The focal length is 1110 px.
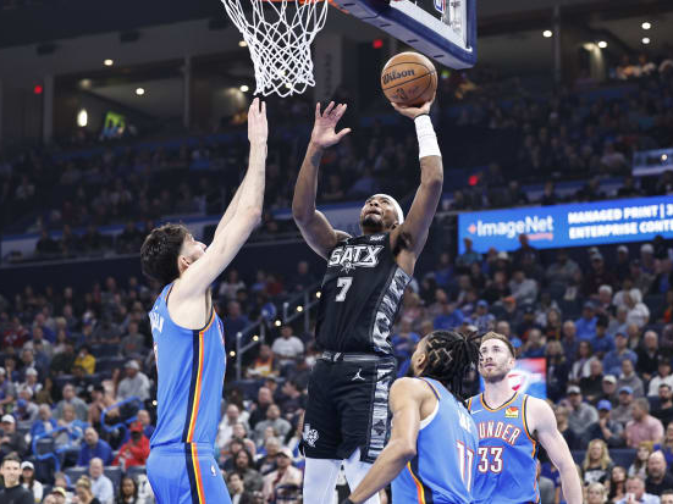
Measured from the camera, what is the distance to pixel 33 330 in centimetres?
2132

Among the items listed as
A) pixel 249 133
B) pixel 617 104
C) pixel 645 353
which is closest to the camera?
pixel 249 133

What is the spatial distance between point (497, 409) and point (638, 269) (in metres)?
11.2

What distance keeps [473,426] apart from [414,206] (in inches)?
47.9

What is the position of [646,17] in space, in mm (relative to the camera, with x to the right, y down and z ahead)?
(8242, -6230, 29388)

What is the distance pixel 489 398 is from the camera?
7.09 m

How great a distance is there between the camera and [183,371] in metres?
5.04

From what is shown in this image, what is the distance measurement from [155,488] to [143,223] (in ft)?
67.3

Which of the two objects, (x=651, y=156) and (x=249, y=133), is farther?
(x=651, y=156)

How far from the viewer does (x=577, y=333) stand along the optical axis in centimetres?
1599

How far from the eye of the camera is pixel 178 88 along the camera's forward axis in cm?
3566

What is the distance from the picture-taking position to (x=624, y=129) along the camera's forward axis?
2281cm

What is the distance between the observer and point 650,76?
80.9 feet

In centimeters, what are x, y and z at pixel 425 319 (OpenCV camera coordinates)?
(140, 105, 1737)

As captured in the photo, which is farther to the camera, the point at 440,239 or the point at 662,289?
the point at 440,239

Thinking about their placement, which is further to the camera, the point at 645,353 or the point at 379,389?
the point at 645,353

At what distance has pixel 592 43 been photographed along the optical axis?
30.1 meters

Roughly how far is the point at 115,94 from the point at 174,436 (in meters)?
32.5

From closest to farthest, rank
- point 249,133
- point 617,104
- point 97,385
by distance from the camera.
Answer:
point 249,133 < point 97,385 < point 617,104

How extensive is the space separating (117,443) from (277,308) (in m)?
5.05

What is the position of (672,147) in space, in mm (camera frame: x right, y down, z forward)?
(6413, -2005, 21118)

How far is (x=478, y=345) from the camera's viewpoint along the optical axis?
5.58 m

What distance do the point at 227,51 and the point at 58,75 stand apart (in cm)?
562
